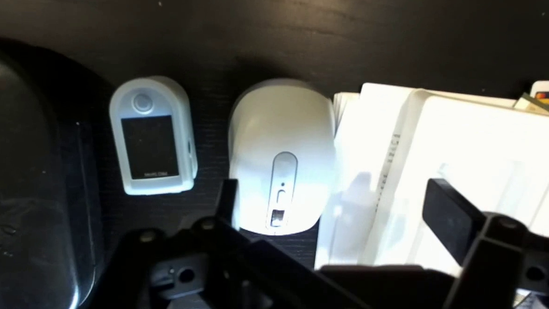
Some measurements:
nearer item, the surface at (503, 100) vs the surface at (202, 270): The surface at (202, 270).
nearer item, the surface at (435, 216) vs the surface at (92, 255): The surface at (435, 216).
the surface at (163, 203) range from camera: 22 cm.
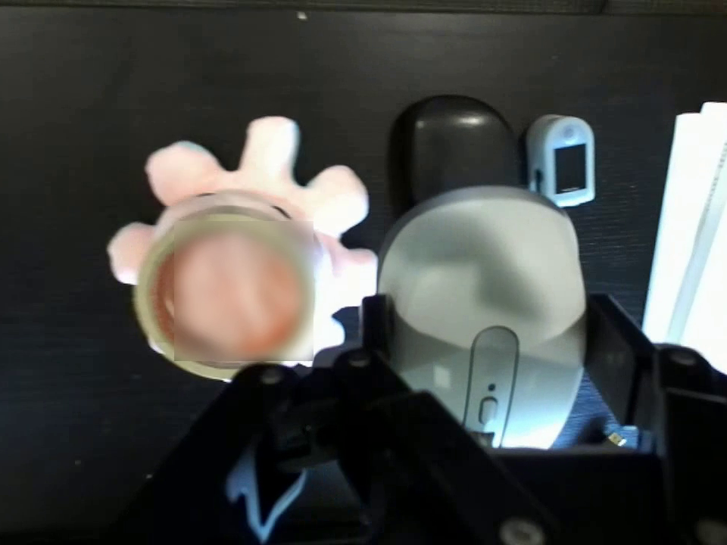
nearer item, the surface at (221, 210) vs the surface at (271, 166): The surface at (221, 210).
nearer item, the surface at (71, 453) vs the surface at (428, 377): The surface at (428, 377).
the surface at (457, 484) range from camera: 8 cm.
